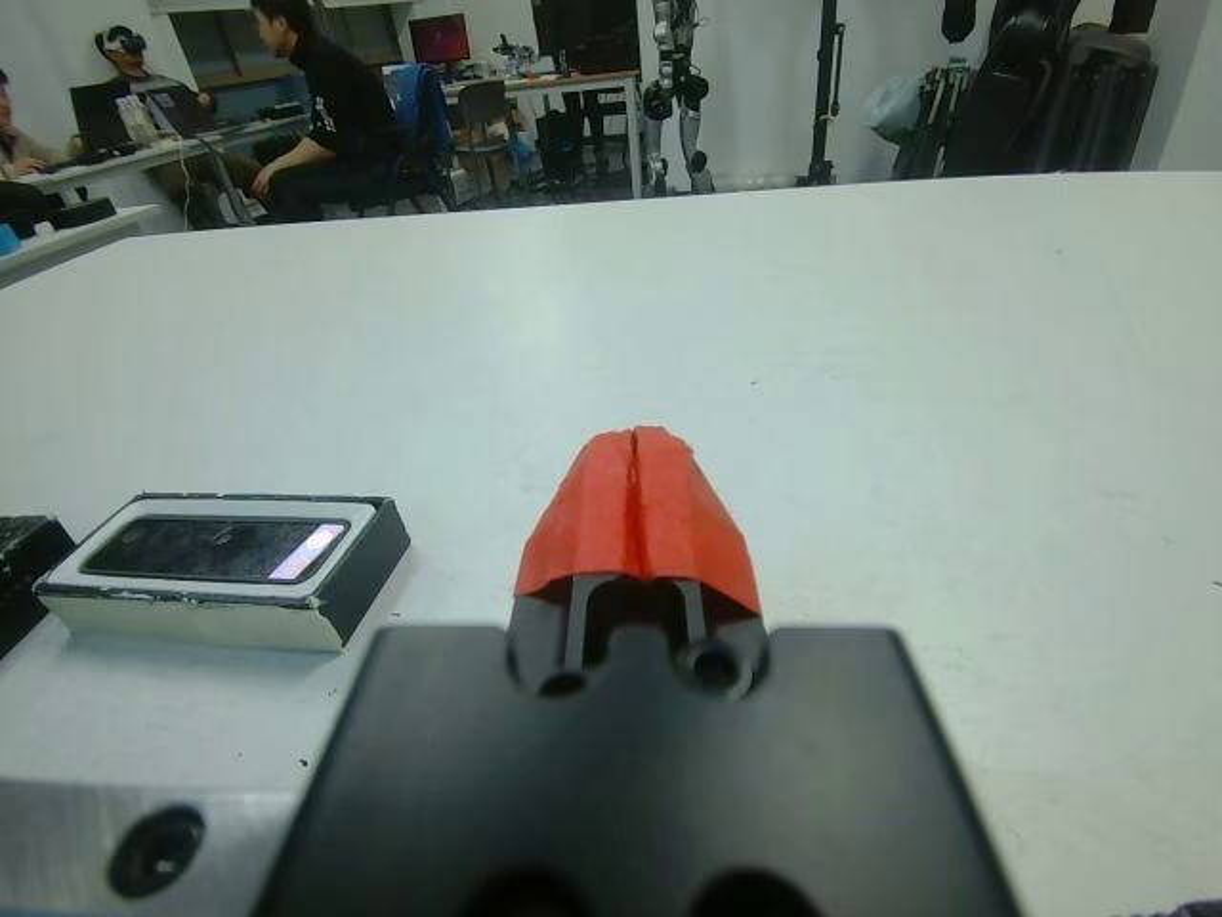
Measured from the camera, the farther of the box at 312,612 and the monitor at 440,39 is the monitor.
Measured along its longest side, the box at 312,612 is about 0.107 meters.
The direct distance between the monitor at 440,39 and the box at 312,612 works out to 4.188 meters.
